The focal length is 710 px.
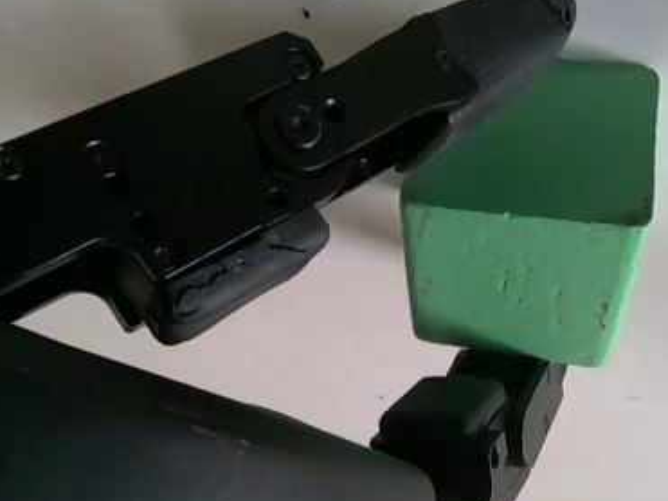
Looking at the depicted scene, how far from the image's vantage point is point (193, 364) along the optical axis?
13.58 inches

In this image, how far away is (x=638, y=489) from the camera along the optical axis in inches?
12.55

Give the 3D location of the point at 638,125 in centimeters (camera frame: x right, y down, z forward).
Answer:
(6.1, -2.5, 13.9)

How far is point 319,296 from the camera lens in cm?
26.5

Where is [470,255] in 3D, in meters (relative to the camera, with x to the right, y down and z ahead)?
(0.027, 0.001, 0.137)

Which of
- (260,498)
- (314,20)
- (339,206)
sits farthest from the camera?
(339,206)

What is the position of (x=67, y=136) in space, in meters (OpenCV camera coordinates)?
(-0.030, -0.013, 0.083)

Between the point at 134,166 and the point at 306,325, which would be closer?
the point at 134,166

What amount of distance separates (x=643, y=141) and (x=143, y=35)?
0.412 feet

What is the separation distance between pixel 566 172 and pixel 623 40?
0.037 m

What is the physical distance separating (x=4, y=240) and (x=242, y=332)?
0.752ft

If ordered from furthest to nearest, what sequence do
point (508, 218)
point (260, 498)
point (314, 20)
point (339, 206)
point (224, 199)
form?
point (339, 206) > point (314, 20) > point (508, 218) > point (224, 199) > point (260, 498)

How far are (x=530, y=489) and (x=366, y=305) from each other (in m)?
0.166

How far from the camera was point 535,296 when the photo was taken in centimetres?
13.8

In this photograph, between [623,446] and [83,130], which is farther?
[623,446]

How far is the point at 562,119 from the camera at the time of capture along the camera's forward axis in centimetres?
14.3

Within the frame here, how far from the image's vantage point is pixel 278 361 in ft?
1.045

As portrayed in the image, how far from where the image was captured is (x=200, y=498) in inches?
2.48

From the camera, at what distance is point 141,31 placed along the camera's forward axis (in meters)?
0.187

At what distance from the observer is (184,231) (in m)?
0.086

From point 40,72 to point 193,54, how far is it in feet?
0.172

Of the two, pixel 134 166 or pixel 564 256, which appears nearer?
pixel 134 166
